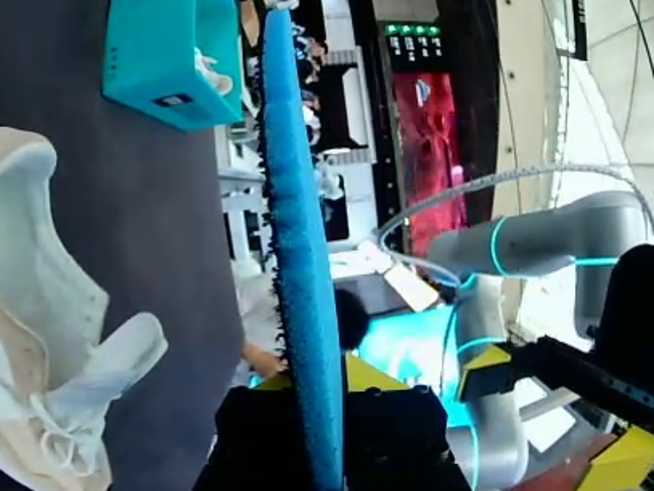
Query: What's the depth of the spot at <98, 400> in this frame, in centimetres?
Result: 14.0 cm
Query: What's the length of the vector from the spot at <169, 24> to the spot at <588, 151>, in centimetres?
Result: 569.4 cm
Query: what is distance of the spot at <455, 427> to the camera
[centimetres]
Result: 46.1 cm
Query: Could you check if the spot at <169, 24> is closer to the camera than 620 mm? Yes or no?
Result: yes
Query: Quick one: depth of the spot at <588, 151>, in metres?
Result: 3.958 m
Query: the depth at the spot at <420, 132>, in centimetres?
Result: 634.6 cm
